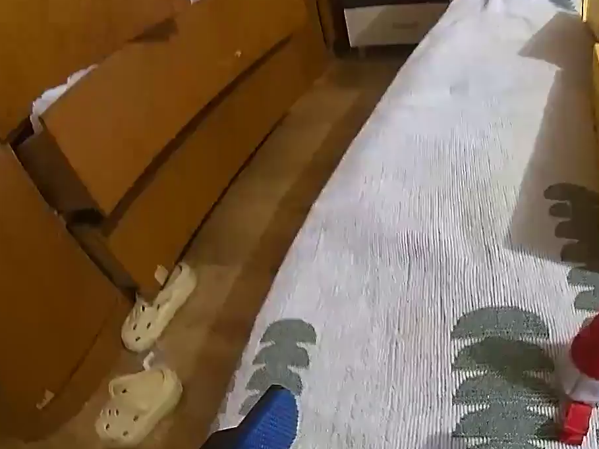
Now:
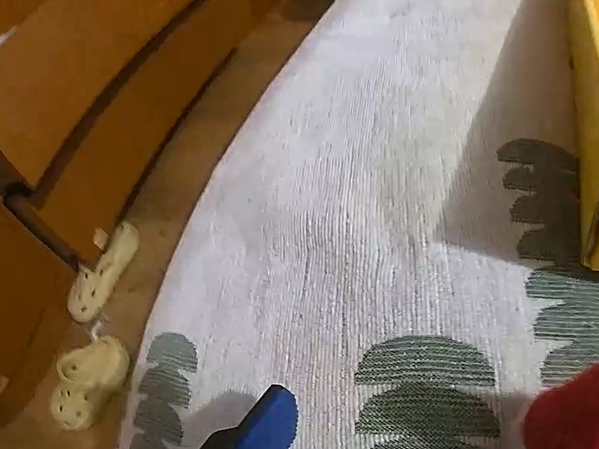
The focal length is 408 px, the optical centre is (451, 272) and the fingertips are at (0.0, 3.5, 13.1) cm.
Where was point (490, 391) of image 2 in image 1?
[546, 341]
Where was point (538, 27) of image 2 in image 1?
[569, 99]
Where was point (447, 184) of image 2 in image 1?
[510, 213]
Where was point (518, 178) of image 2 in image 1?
[559, 209]
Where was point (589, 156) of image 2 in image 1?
out of view
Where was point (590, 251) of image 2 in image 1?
out of view
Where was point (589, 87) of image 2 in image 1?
out of view
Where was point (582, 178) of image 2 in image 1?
out of view
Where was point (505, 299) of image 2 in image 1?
[553, 285]
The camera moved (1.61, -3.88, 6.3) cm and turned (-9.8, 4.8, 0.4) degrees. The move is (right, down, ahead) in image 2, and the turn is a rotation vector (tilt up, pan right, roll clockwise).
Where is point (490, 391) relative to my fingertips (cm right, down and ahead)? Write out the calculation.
In image 1: (546, 341)
Lens distortion: small
Corrected for the turn = (546, 341) rotated by (9.8, -4.8, -0.4) degrees = (510, 269)
Disparity in y = 269 - 391 = -122 px
Pixels from centre = 269 - 272 = -3 px
Depth = (focal length * move down - pixels from centre * move ahead) / disparity = (408 * (-3.88) - (-3) * 6.3) / (-122) = (-1583.04 - (-18.9)) / (-122) = -1564.14 / (-122) = 12.8 cm
Right of the camera ~ 1.2 cm
Down from the camera ~ 3.9 cm
From the fingertips = (right, down, depth) - fingertips = (1.2, 3.9, 12.8) - (0.0, 3.5, 13.1) = (1.2, 0.4, -0.3) cm
If I closed now, would that point be between the fingertips? yes
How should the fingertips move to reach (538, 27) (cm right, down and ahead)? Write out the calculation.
In image 1: (569, 99)
Lens distortion: too large to triangulate
Depth ~ 24.1 cm
Right of the camera ~ 5.9 cm
Down from the camera ~ -16.9 cm
From the fingertips = (right, down, depth) - fingertips = (5.9, -16.9, 24.1) - (0.0, 3.5, 13.1) = (5.9, -20.4, 11.0) cm
If I closed now, would that point be between the fingertips? no
